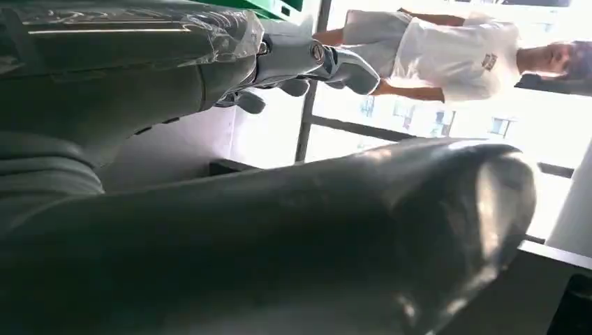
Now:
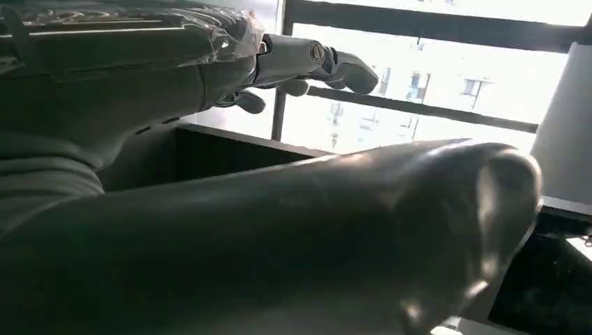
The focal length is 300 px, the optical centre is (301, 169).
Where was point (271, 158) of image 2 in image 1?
hidden
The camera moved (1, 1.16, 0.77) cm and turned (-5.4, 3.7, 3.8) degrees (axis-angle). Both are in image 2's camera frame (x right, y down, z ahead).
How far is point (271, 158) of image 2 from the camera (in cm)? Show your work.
Same point in image 1: hidden, so can't triangulate
Depth ~ 31.1 cm
